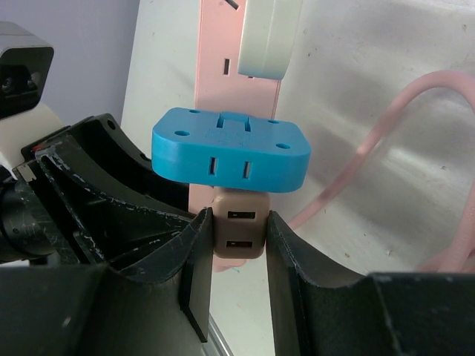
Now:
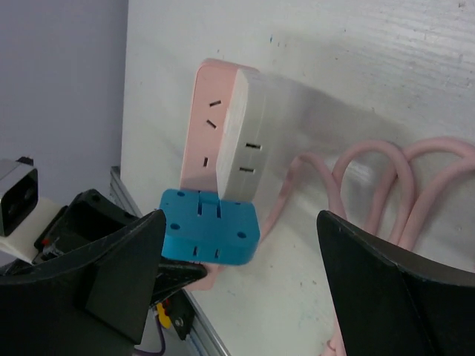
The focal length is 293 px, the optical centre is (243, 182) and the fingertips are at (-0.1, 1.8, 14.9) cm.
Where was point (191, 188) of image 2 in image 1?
[211, 110]
